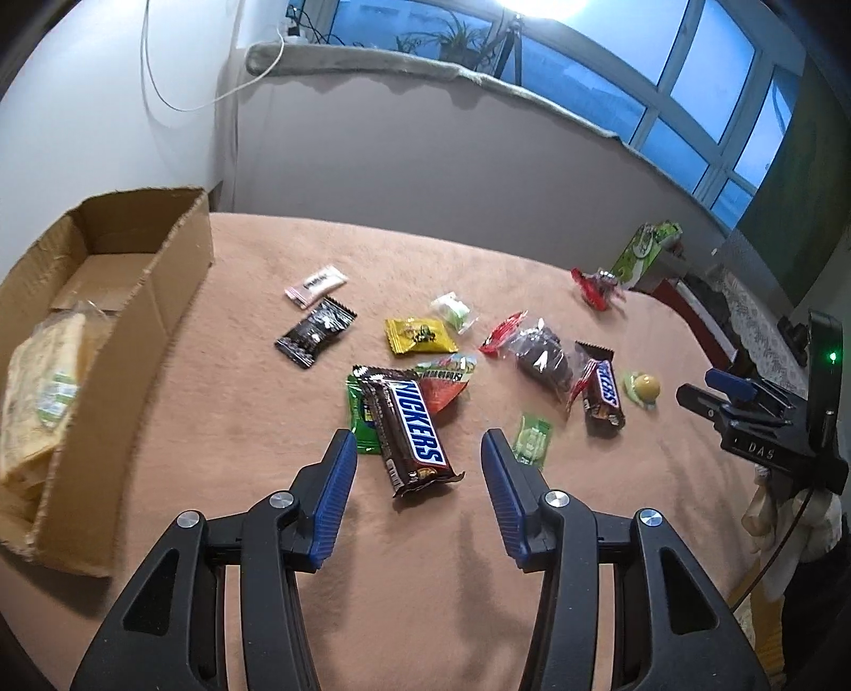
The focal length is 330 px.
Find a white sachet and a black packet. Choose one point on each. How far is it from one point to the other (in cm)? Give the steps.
White sachet: pixel (316, 284), depth ≈ 22.9 cm
Black packet: pixel (316, 331), depth ≈ 19.7 cm
Gap in the image plane ≈ 3.9 cm
Depth gap = 22.9 − 19.7 = 3.2 cm
Distance = √(gap in the image plane² + depth gap²) = √(3.9² + 3.2²) = 5.0 cm
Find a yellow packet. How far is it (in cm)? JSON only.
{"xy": [419, 334], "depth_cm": 21.7}
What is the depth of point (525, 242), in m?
0.80
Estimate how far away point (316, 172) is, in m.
0.61
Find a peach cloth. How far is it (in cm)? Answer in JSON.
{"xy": [265, 425], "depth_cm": 15.8}
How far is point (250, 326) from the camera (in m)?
0.20
